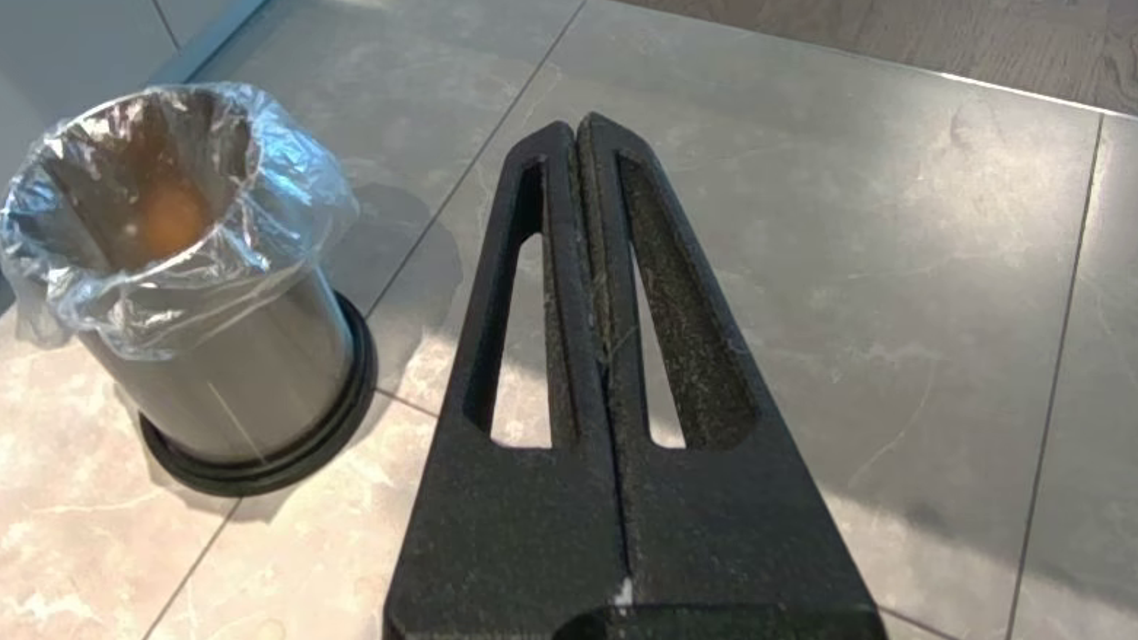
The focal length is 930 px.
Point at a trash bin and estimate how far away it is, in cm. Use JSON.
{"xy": [178, 212], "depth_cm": 77.7}
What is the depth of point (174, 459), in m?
0.830
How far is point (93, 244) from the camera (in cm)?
74.2
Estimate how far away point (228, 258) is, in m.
0.630
